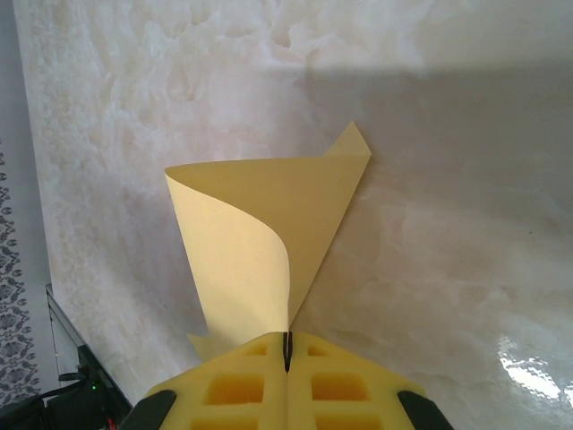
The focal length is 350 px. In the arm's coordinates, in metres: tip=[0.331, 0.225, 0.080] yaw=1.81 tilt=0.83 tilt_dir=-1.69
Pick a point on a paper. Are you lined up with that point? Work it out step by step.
Paper: at (260, 219)
Spot straight below the gripper: (410, 284)
Offset right in the image: about -0.035 m
Offset up in the image: about 0.028 m
Image right, in the arm's axes = (cos(yaw), sin(yaw)) = (cos(1.81), sin(1.81)) = (-0.237, 0.972)
Image up, in the arm's axes = (-sin(yaw), cos(yaw)) = (-0.972, -0.237)
Move = offset right * image right + offset up * image up = -0.035 * (-0.237, 0.972) + 0.028 * (-0.972, -0.237) = (-0.019, -0.041) m
Goal = tip + move = (0.331, 0.225) + (-0.019, -0.041) = (0.312, 0.184) m
Length of the move = sqrt((-0.019)^2 + (-0.041)^2) = 0.045 m
Lined up (within 0.02 m)? 0.045 >= 0.02, so no
